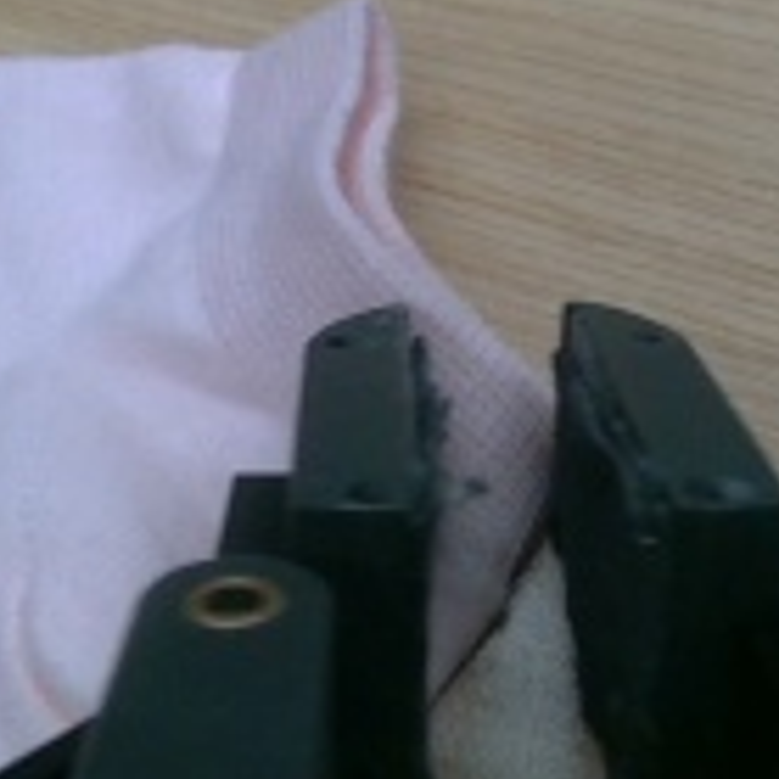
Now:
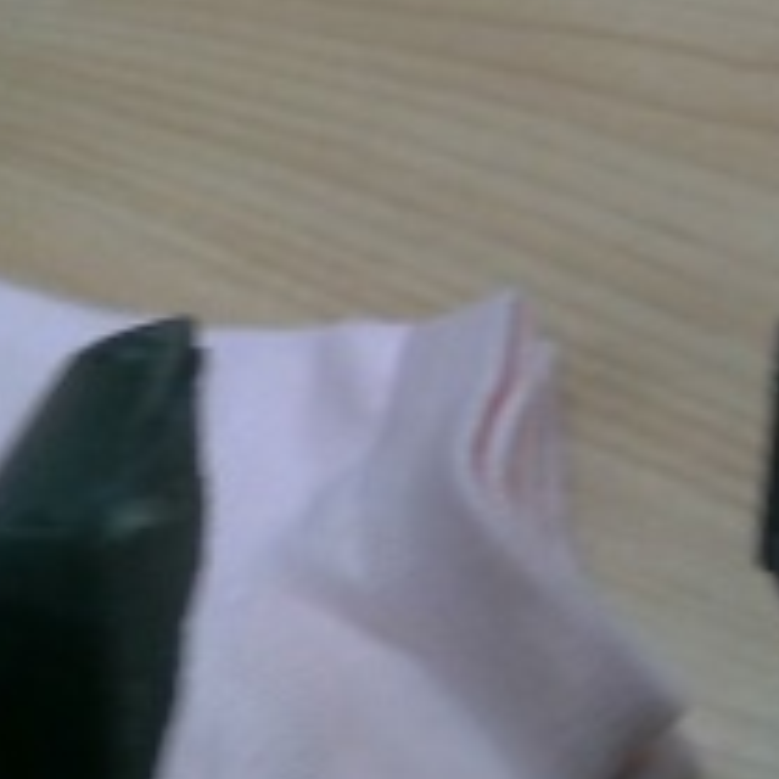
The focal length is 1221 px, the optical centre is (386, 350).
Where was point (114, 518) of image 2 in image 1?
on the gripper
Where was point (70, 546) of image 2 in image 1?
on the gripper
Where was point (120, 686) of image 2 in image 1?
on the gripper
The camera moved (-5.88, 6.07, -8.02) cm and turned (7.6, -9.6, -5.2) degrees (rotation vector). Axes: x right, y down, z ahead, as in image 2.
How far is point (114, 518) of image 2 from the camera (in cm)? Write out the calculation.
Same point in image 1: it moves with the camera, so can't triangulate
Depth ≈ 7.2 cm
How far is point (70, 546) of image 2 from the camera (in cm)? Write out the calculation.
Same point in image 1: it moves with the camera, so can't triangulate
Depth ≈ 7.0 cm
